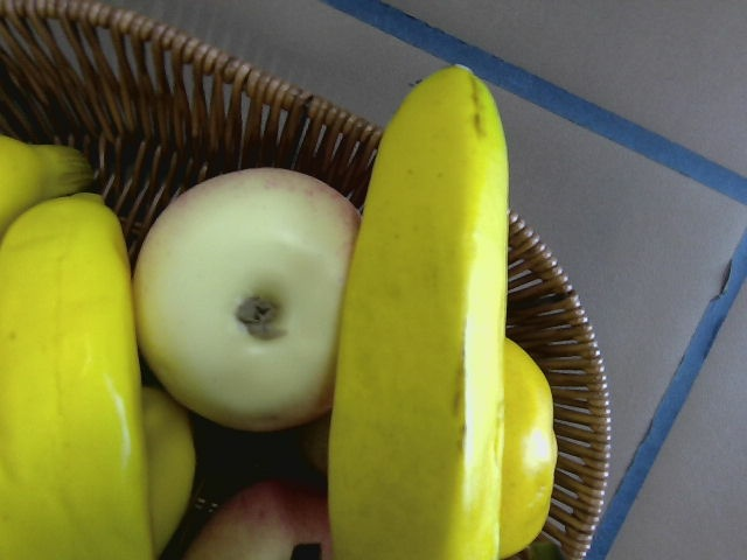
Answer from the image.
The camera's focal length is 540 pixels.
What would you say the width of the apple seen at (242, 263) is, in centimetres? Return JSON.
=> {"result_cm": 5.6}
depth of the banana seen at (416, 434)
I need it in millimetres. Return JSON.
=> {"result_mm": 117}
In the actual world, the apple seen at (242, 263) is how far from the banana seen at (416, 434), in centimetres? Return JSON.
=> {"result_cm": 6.2}
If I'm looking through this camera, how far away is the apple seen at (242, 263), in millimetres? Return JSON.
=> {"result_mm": 140}
